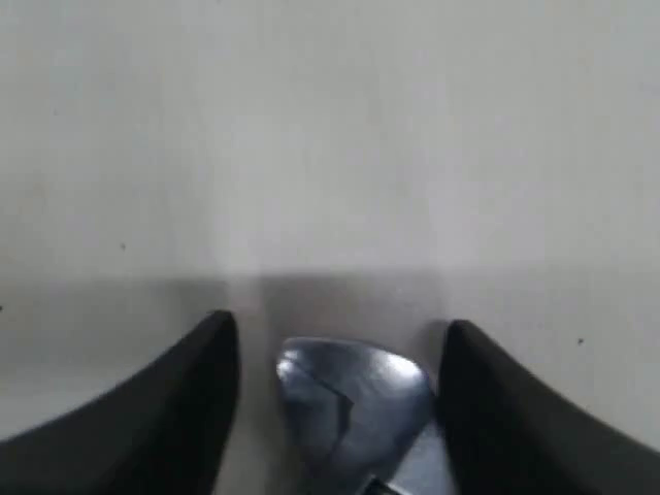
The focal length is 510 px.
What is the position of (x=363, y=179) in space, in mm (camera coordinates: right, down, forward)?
(9, -12, 133)

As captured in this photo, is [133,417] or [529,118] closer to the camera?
[133,417]

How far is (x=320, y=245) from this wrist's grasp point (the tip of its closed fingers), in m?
0.030

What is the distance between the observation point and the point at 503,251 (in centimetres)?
13.3

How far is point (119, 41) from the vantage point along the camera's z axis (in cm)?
13.5

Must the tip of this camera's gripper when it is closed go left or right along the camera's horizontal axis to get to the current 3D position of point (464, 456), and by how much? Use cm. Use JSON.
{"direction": "right", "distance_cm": 2.5}

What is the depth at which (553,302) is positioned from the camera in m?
0.132

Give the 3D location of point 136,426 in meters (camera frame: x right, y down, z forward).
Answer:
(-0.026, 0.027, 0.069)

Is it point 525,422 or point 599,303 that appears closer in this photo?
point 525,422

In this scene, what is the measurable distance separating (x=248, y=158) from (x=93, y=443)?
83 millimetres

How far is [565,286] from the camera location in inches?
5.21

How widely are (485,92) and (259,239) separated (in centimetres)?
7.3

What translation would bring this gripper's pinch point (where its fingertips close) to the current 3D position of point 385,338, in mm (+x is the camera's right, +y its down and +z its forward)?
(12, -5, 8)

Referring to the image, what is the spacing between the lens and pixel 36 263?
126mm

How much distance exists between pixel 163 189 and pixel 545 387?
9.7 cm

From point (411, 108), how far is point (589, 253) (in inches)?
2.36

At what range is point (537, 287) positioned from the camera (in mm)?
132

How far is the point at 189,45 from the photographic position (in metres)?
0.136

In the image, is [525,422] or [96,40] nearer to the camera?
[525,422]

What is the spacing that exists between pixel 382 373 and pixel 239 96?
3.11 inches

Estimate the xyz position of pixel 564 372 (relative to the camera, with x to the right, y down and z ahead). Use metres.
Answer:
(0.059, 0.037, 0.129)

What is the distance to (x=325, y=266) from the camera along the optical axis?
0.130 metres

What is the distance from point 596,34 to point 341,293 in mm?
101

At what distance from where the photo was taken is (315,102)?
0.136m
